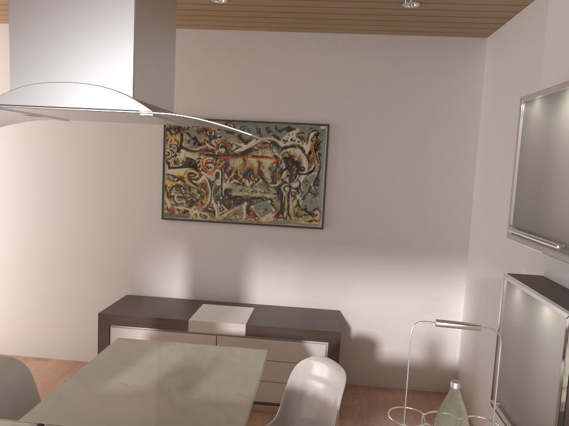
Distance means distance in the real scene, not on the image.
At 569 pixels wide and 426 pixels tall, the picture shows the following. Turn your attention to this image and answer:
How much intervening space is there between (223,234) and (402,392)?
1.86m

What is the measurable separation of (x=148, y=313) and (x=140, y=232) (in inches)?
28.7

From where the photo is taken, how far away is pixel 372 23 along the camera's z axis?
336 cm

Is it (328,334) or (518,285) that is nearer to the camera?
(518,285)

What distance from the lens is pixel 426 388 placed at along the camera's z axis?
3.86m

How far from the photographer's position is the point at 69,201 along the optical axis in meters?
3.96

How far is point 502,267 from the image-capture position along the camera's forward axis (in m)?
3.01

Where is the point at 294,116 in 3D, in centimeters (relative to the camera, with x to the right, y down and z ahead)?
(8, -74, 374)

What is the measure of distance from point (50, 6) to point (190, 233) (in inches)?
120

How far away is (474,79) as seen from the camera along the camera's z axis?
361 cm

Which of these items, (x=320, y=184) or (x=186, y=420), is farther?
(x=320, y=184)

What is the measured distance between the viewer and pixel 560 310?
161 centimetres

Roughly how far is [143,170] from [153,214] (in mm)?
362

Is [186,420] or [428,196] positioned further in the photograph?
[428,196]

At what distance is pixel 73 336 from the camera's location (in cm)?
408

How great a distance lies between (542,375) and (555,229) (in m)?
0.51

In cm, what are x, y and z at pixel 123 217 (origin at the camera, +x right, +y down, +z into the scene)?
(-129, 4, 394)

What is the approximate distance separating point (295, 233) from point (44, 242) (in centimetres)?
205

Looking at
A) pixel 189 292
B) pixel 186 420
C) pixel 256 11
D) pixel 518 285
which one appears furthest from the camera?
pixel 189 292

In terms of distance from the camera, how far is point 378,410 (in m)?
3.52

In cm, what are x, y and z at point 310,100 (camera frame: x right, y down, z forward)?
(20, -85, 372)

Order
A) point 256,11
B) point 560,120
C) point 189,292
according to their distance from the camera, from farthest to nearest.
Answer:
1. point 189,292
2. point 256,11
3. point 560,120

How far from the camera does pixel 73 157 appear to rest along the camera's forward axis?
12.9 ft
